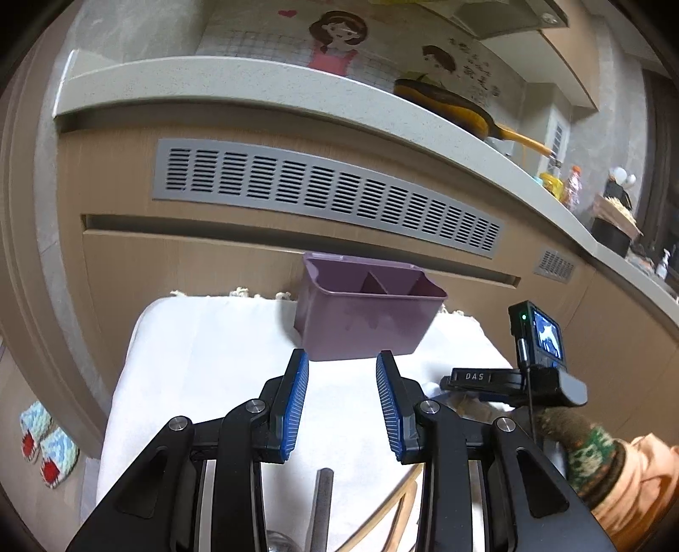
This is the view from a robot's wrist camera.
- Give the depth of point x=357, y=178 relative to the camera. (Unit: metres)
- 0.327m.
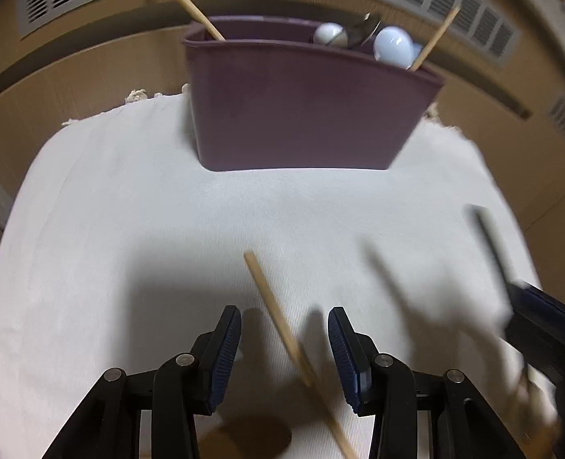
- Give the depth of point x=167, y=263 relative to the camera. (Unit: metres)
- 0.147m.
